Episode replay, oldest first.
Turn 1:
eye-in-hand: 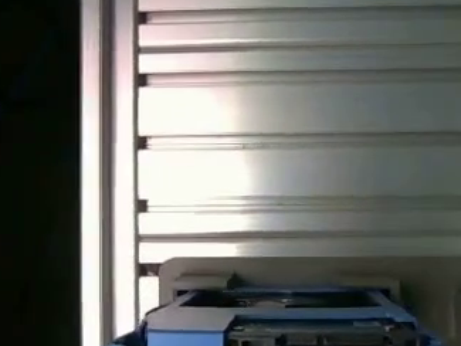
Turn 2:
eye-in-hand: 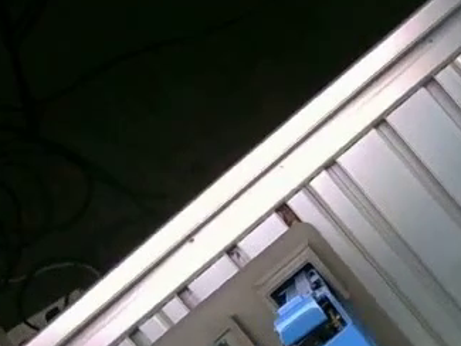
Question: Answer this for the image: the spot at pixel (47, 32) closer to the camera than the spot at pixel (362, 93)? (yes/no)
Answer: no

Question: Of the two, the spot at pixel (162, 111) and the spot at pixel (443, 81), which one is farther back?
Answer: the spot at pixel (162, 111)

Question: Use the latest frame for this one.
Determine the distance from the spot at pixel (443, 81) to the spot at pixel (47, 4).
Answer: 1.073 meters

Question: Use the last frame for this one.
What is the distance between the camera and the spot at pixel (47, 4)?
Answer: 1.231 meters

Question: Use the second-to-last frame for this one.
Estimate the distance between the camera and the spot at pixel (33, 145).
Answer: 1.231 meters

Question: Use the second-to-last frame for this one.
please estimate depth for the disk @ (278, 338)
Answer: 0.191 meters

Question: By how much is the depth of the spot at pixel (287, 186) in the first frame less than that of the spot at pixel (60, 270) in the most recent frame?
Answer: 0.862 meters

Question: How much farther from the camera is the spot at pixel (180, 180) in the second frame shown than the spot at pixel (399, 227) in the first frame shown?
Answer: 0.849 meters

